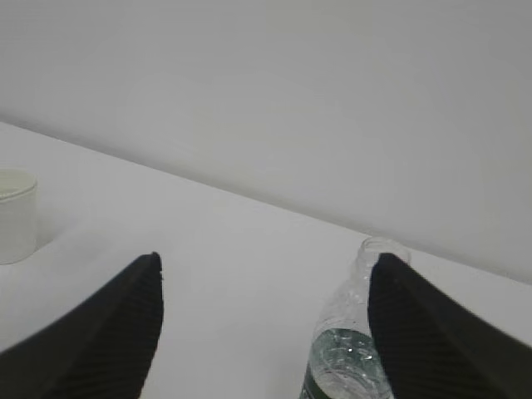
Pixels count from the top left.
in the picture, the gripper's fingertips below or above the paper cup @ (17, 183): Below.
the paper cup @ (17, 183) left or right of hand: Left.
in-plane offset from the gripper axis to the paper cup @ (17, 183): Left by 25 centimetres; down by 10 centimetres.
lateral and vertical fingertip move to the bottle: Right by 5 centimetres; down by 14 centimetres.
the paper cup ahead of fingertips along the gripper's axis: 30 centimetres.
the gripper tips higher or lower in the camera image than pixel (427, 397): Higher.
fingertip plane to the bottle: 8 centimetres.
